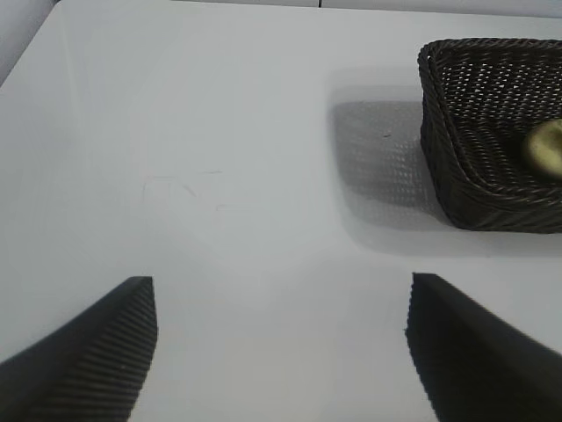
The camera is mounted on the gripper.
Query: How far away from the viewer does the surface at (443,355) sit?
Result: 4.1 in
Query: What distance is the surface at (175,166) from the camera at?
Result: 18.0 in
Query: Pick the farther one: the surface at (250,172) or the surface at (238,317).
Result: the surface at (250,172)
Query: The surface at (175,166) is how far from the surface at (160,124)?
Result: 2.6 in
Query: Depth to the surface at (160,124), please.
Result: 19.5 in
